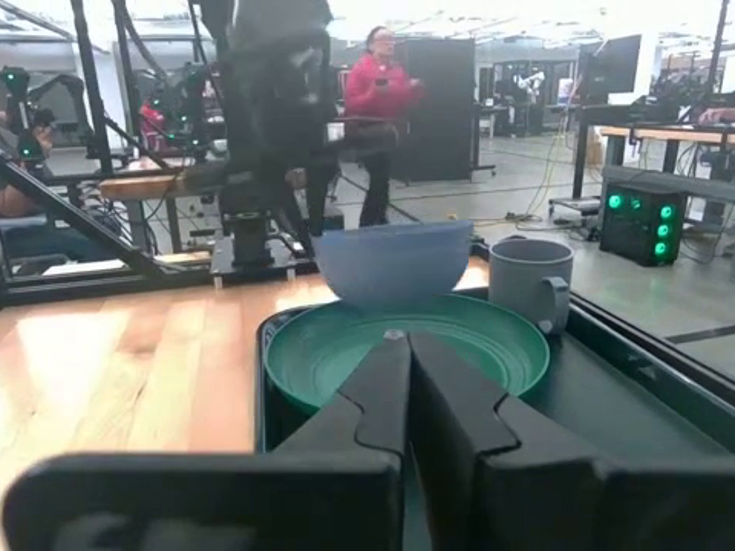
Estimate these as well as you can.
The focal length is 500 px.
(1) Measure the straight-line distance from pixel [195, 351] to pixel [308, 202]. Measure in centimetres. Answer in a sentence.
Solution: Pixel [195, 351] and pixel [308, 202] sit about 22 centimetres from each other.
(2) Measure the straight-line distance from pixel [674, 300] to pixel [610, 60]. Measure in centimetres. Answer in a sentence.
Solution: Pixel [674, 300] and pixel [610, 60] sit about 206 centimetres from each other.
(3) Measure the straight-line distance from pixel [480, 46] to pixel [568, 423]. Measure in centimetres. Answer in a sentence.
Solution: Pixel [480, 46] and pixel [568, 423] sit about 524 centimetres from each other.
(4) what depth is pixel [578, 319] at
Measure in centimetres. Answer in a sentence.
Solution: From the lens, pixel [578, 319] is about 55 centimetres away.
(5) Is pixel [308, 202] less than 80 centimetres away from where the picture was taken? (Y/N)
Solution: Y.
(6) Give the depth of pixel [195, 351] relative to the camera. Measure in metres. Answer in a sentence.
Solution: Along the camera's viewing axis, pixel [195, 351] is 0.54 metres out.
